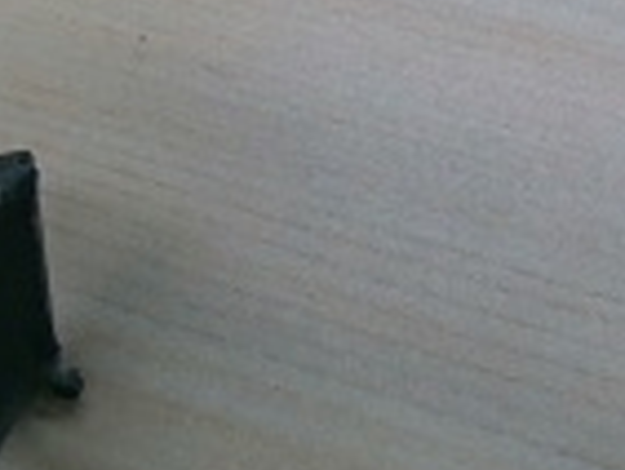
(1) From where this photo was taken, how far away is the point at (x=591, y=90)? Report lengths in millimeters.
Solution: 118 mm
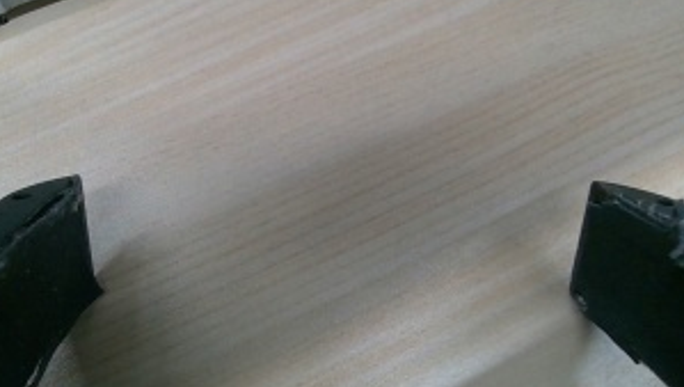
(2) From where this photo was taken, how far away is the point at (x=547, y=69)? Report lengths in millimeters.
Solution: 129 mm
